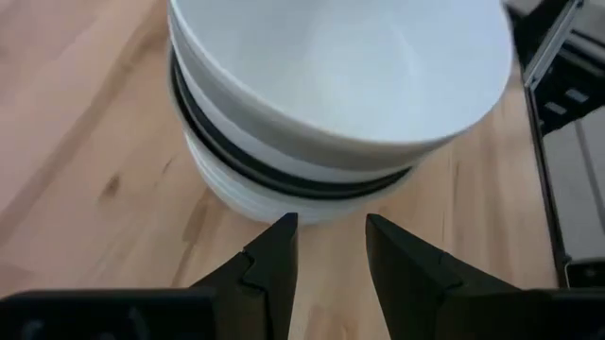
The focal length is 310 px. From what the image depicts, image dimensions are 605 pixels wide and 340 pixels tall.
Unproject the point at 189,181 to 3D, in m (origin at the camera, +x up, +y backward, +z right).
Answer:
(-0.007, -0.246, -0.093)

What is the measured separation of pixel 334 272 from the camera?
0.835 feet

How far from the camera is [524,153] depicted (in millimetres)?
414

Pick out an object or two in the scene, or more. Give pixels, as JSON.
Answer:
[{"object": "white bowl", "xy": [330, 85]}]

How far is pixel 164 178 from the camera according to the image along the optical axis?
0.240 m

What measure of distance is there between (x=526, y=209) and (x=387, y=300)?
374 mm

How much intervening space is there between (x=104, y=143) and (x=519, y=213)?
43.5 centimetres

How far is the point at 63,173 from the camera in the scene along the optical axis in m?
0.218

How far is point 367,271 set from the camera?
0.869ft

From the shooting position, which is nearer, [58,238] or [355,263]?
[58,238]

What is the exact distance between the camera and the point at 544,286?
32.5 centimetres

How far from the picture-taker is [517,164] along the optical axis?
1.306ft

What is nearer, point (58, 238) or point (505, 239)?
point (58, 238)

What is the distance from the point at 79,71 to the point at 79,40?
35 millimetres

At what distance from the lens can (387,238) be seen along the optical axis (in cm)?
8.3

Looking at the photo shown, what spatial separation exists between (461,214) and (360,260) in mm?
139

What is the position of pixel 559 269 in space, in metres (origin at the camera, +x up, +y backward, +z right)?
(-0.108, -0.338, 0.283)

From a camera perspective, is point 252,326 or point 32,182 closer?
point 252,326
